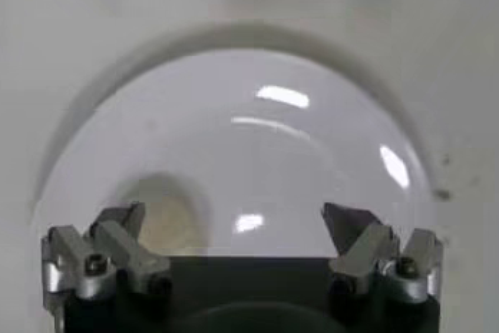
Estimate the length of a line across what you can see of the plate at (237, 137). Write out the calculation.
Real span ≈ 27.2 cm
Edge pixels: (63, 152), (415, 152)
Apparent span = 415 − 63 = 352 px
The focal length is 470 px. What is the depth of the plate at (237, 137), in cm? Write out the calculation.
Distance from the camera = focal length × real span / apparent span = 470 × 27.2 / 352 = 36.3 cm
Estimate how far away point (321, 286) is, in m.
0.148
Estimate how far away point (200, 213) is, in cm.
36.5
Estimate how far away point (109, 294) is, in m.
0.143
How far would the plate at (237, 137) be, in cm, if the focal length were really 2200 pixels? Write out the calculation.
Distance from the camera = focal length × real span / apparent span = 2200 × 27.2 / 352 = 170.0 cm
